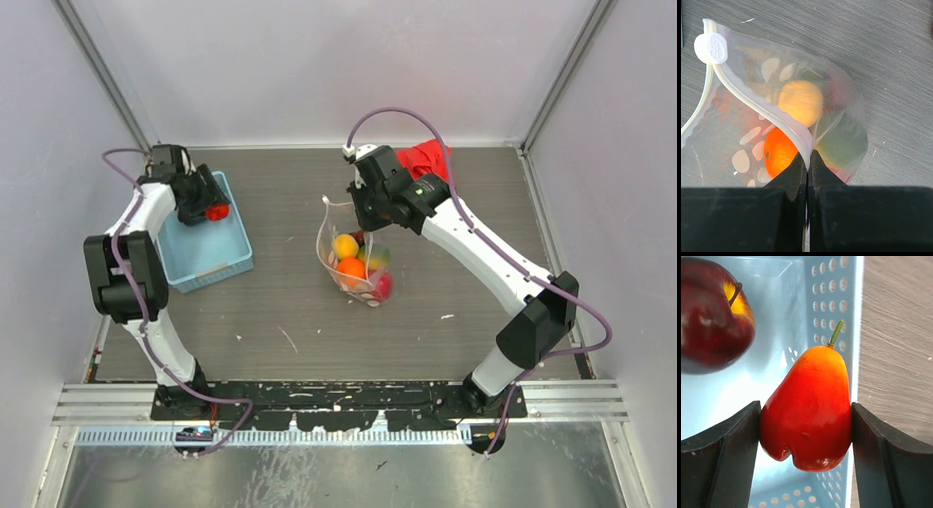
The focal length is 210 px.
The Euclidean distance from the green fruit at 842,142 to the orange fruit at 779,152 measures 4.7 inches.
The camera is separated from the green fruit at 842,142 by 12.9 inches.
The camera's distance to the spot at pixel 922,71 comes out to 13.2 inches.
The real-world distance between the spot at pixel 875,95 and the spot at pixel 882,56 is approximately 2.5 inches.
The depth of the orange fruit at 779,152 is 9.8 inches.
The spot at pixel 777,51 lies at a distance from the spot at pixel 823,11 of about 3.9 inches.
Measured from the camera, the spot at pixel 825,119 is 12.3 inches away.
